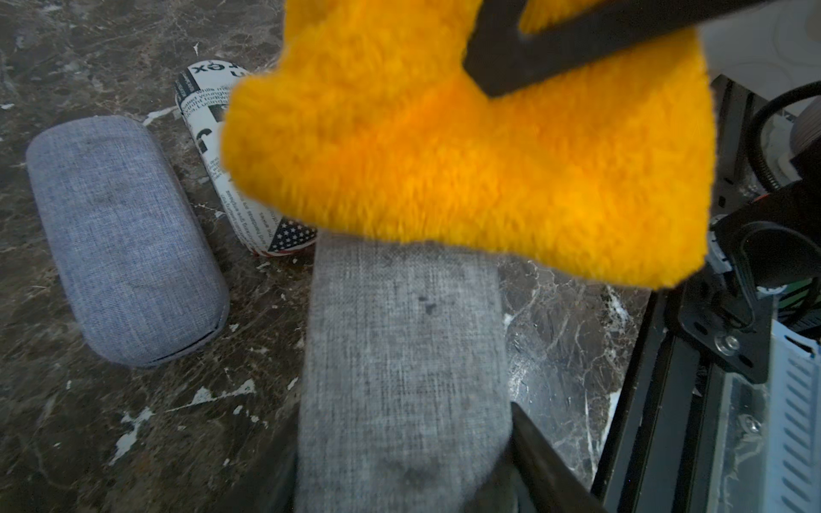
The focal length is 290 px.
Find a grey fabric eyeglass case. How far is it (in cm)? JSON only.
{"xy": [400, 355], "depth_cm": 7.6}
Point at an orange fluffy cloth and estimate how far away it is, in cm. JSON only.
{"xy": [466, 155], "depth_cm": 7.2}
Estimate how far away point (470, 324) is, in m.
0.08
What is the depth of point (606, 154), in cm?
7.4
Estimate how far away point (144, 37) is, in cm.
26.1
